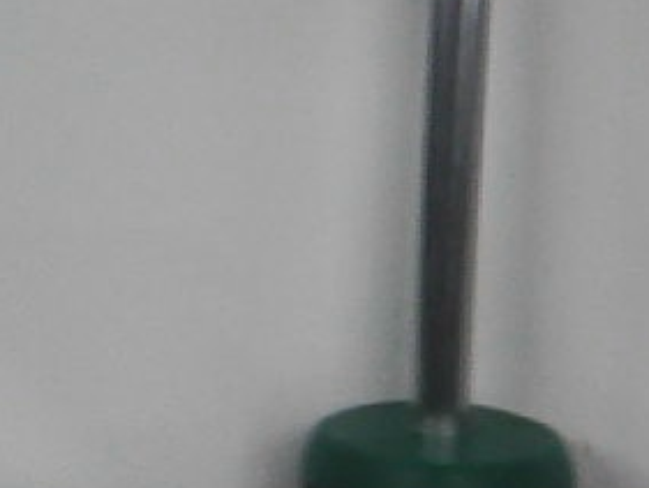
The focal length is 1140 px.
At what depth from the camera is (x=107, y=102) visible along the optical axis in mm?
122

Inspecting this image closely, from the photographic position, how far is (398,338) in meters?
0.120

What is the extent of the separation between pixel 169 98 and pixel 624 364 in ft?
0.178

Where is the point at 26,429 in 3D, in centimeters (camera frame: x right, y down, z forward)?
(-3.2, 2.0, 12.9)

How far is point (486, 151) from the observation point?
0.116m

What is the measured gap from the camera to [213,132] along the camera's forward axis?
0.121 metres

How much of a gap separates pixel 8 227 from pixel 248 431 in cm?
3.3

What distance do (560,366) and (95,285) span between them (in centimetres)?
5.0

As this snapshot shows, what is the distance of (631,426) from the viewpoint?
0.383 feet

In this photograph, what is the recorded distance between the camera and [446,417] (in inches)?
4.37

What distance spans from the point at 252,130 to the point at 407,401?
32 mm

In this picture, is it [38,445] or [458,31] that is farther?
[38,445]

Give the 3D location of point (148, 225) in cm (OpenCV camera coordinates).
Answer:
(-1.8, -0.2, 12.3)

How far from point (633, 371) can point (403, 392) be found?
0.080 feet

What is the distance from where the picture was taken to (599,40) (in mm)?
112

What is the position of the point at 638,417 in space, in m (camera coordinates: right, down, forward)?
(0.033, 0.018, 0.117)

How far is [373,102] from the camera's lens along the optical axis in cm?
11.7

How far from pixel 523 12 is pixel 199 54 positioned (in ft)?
0.108

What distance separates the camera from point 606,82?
0.113 m
